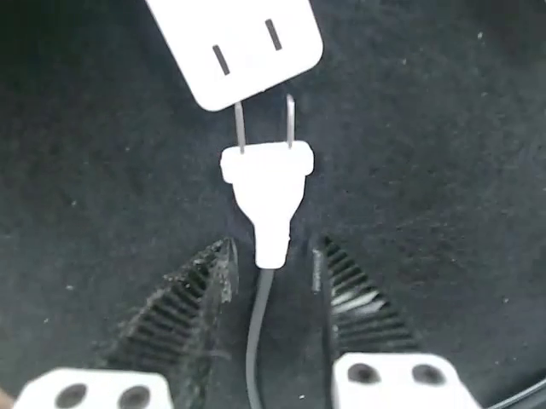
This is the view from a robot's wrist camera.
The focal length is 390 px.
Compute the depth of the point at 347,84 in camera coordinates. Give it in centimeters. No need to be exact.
10cm
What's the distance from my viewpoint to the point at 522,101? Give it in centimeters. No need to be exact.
11cm
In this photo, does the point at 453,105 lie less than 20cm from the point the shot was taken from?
Yes
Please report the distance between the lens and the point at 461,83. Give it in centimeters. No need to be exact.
11cm
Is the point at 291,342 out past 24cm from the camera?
No
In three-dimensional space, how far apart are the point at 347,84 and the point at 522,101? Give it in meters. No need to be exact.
0.05m
